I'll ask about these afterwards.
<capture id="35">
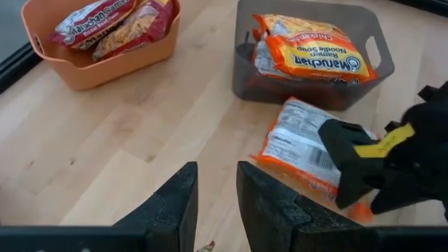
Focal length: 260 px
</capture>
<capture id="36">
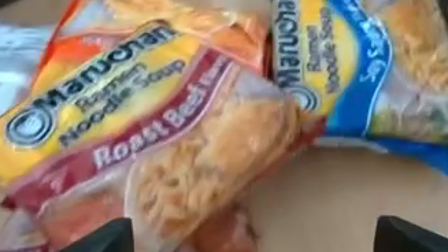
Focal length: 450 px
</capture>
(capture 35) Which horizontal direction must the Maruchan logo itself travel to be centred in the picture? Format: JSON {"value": "left"}
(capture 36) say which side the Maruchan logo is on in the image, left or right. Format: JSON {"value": "left"}
